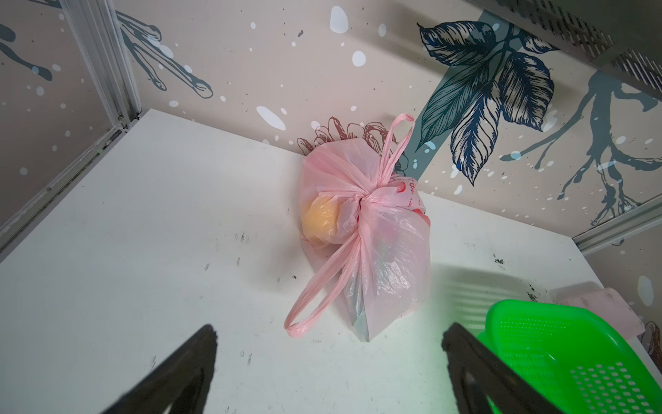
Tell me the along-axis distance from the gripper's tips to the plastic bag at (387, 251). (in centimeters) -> 17.9 centimeters more.
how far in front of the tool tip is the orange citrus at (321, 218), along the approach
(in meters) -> Around 0.246 meters forward.
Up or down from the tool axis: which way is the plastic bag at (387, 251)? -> In the tool frame, the vertical direction toward the plastic bag at (387, 251) is down.
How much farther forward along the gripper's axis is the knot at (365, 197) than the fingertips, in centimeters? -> Looks like 24.9 centimeters.
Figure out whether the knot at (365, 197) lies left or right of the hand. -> Right, no doubt.
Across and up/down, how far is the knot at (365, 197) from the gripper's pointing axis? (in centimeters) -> Aligning the claw with the knot at (365, 197) in gripper coordinates takes 5.8 centimeters to the right and 6.1 centimeters down.
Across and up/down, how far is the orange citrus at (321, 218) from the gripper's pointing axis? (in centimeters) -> Move the gripper 0.9 centimeters to the left and 9.3 centimeters down.
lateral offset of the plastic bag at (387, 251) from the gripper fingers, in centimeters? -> About 7.7 centimeters to the right.
